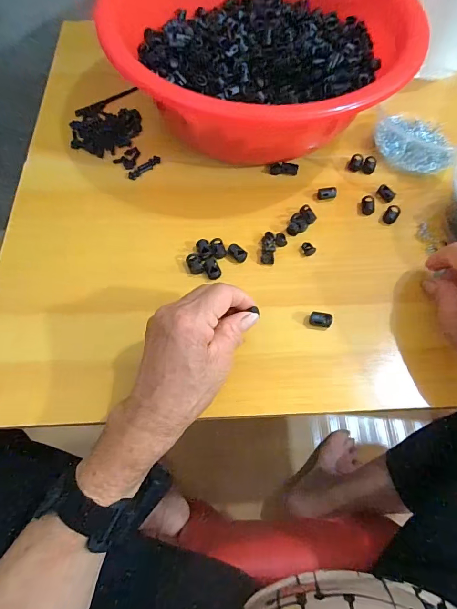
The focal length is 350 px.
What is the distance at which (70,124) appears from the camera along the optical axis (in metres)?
0.437

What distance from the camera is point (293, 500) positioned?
2.055ft

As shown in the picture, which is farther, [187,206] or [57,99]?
[57,99]

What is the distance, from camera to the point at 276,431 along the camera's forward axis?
743 millimetres

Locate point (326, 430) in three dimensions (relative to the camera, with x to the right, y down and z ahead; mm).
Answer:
(211, 274, 761)

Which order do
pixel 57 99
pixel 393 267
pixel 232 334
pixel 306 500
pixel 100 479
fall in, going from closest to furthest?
pixel 100 479
pixel 232 334
pixel 393 267
pixel 57 99
pixel 306 500

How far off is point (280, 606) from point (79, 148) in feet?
1.643

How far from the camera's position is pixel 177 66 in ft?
1.267

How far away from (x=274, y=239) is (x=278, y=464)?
547mm

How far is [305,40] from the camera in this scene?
1.344 ft

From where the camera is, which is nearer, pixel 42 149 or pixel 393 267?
pixel 393 267

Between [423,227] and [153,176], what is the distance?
304mm

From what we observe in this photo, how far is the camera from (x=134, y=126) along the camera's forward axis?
1.429ft

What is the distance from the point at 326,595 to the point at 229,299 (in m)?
0.244

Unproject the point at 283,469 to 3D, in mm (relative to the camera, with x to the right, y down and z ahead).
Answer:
(113, 343, 729)

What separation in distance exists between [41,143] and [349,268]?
0.387m

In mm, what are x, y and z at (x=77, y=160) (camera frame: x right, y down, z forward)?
(-177, -169, 412)

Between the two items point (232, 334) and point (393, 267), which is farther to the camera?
point (393, 267)

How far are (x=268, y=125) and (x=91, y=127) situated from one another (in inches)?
8.96

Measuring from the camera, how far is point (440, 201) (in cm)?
39.1

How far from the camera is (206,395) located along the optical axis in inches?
9.92

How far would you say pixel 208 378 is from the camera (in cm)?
24.8

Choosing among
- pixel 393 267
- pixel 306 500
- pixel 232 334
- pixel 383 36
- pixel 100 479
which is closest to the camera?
pixel 100 479
